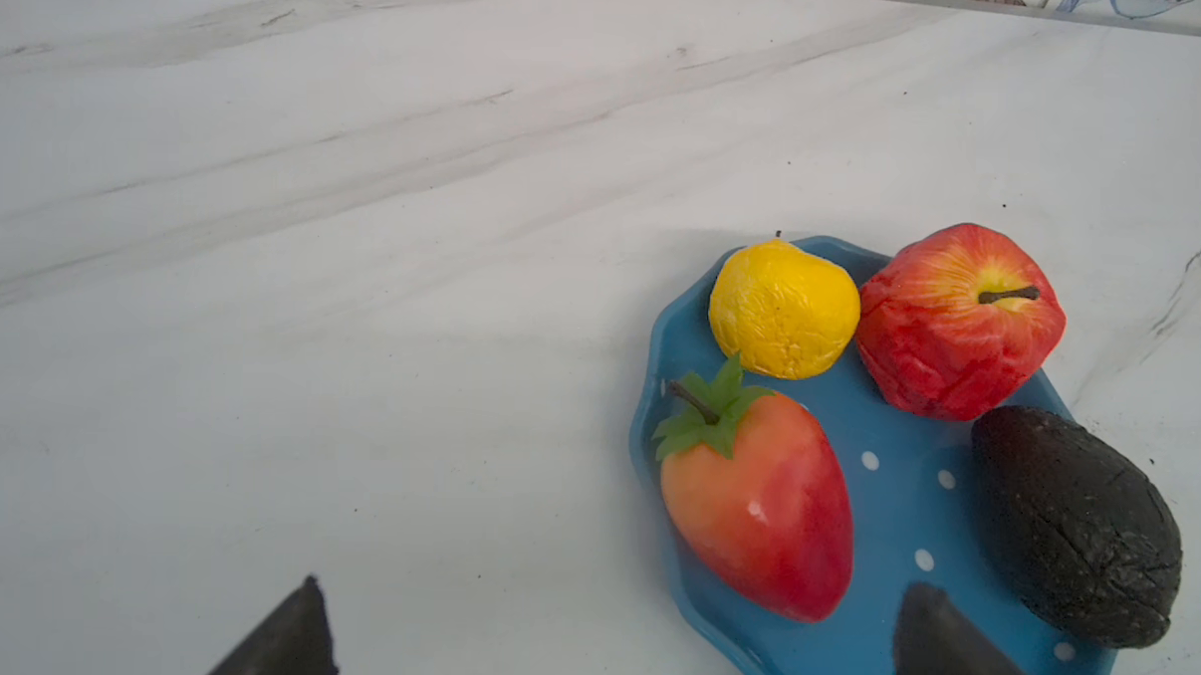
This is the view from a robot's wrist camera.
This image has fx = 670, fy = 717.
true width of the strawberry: 56 millimetres
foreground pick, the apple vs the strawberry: the strawberry
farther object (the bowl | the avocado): the bowl
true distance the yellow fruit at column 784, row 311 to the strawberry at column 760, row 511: 72 millimetres
